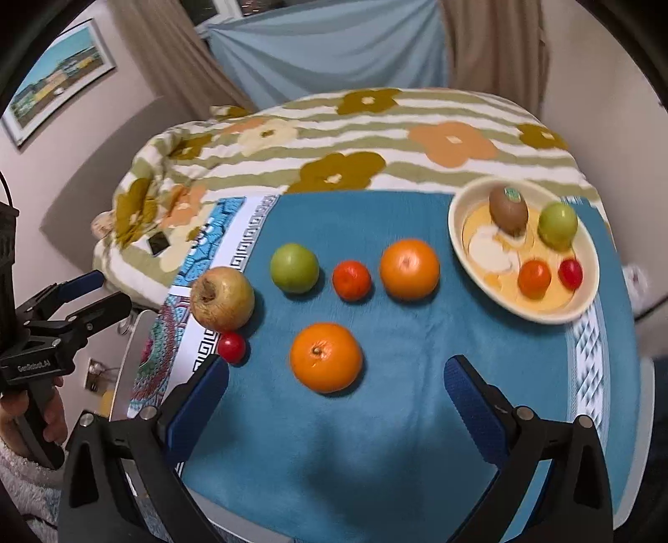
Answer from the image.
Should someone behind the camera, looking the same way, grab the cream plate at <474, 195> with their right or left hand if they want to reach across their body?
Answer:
left
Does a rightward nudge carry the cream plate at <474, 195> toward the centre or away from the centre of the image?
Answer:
away from the centre
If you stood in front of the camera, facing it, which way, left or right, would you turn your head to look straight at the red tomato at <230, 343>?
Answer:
right
